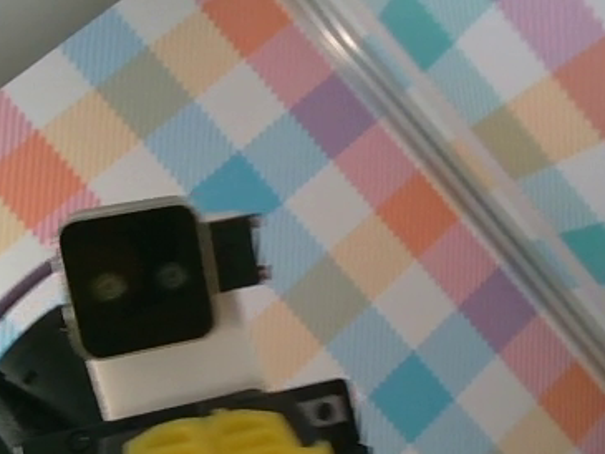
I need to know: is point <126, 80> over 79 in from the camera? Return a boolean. False
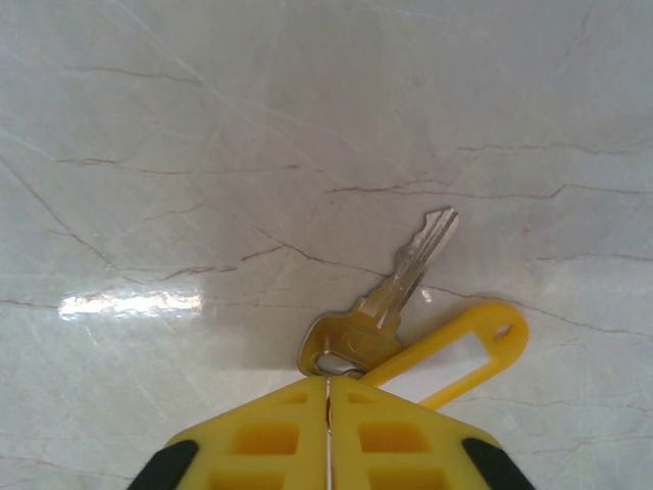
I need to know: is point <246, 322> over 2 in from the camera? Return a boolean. True
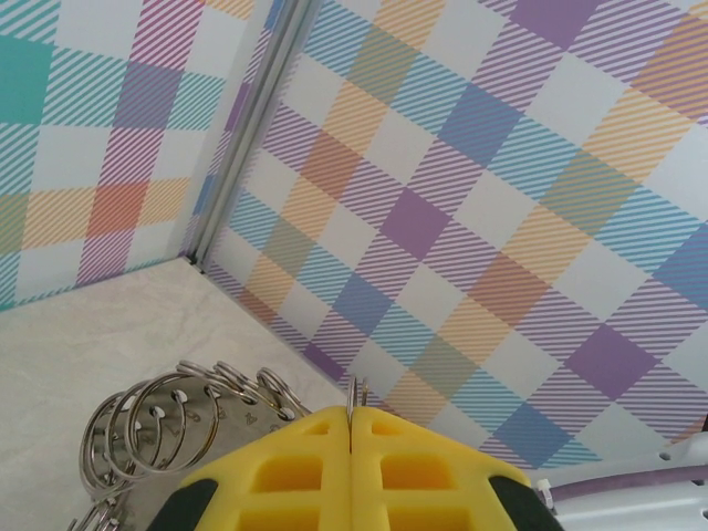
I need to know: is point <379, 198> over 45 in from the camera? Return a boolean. False
